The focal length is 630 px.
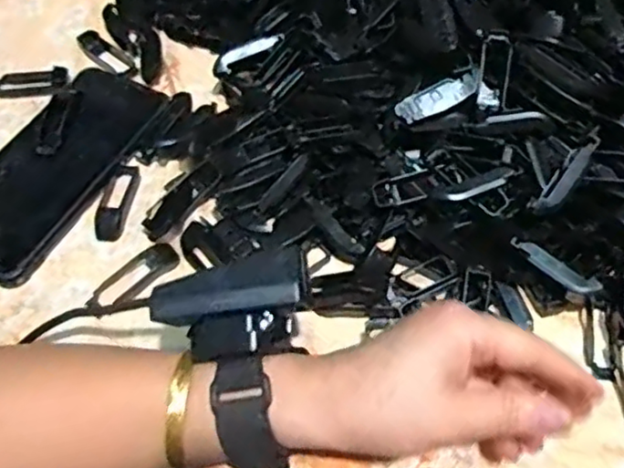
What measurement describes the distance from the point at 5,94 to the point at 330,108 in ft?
0.812

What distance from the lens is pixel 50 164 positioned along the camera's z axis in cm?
42.5

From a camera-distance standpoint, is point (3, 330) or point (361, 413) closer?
point (361, 413)

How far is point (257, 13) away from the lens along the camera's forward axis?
0.465m

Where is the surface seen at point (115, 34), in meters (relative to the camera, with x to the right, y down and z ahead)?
(-0.154, -0.158, 0.495)

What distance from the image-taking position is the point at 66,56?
18.98 inches

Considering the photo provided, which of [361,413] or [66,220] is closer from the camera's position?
[361,413]

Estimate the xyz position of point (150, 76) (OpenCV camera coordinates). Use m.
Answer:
(-0.121, -0.119, 0.472)

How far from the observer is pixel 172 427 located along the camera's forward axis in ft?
0.940

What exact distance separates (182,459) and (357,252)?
14.6 centimetres

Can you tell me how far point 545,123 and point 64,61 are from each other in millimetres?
350

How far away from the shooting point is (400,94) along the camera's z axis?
1.287 feet

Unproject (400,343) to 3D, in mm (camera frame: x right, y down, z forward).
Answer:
(39, 47, 276)

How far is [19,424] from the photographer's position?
0.303 m

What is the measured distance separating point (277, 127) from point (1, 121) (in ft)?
0.677

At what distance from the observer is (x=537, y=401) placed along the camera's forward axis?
0.271 meters

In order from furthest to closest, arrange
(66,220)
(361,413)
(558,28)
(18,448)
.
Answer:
(66,220)
(558,28)
(18,448)
(361,413)

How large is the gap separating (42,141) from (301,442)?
280 mm

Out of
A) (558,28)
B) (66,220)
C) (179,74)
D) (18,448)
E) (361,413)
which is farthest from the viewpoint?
(179,74)

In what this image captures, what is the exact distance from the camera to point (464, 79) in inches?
14.56

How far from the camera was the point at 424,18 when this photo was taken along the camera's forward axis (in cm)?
38.9

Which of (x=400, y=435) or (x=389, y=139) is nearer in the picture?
(x=400, y=435)

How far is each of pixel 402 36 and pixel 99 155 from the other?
0.706ft
